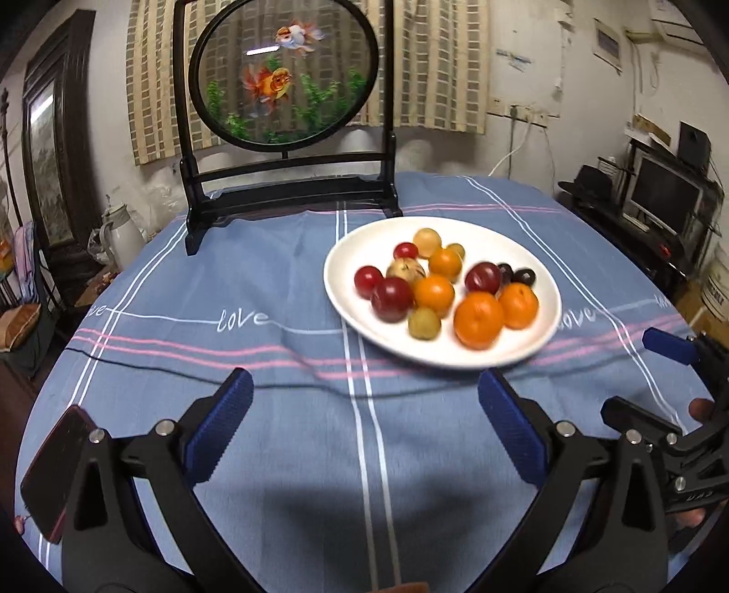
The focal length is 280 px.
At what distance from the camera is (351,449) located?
16.6 cm

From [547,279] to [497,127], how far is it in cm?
102.4

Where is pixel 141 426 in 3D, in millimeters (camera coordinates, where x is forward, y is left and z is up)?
(158, 189, -116)

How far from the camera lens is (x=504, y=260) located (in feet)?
1.076

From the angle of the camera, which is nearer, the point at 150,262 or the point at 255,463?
the point at 255,463

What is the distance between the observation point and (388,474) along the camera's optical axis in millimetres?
153

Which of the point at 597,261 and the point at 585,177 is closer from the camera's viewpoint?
the point at 597,261

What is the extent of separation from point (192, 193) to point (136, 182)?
1.003 meters

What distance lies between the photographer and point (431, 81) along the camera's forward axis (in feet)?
2.395

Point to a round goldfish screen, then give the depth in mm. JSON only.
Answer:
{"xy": [284, 77], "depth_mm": 321}

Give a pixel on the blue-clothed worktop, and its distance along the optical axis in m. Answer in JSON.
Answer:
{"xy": [282, 438], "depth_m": 0.172}

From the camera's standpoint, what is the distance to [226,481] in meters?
0.140

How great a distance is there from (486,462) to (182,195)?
4.386ft

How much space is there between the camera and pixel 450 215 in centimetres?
44.4

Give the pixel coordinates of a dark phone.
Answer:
(51, 469)

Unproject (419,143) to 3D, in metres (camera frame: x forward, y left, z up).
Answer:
(0.998, -0.221, 0.582)

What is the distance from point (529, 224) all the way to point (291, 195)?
1.355 ft

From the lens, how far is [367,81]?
34.3 cm

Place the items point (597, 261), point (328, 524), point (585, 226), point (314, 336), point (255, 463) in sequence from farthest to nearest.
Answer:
point (585, 226), point (597, 261), point (314, 336), point (255, 463), point (328, 524)

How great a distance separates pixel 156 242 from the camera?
0.387m
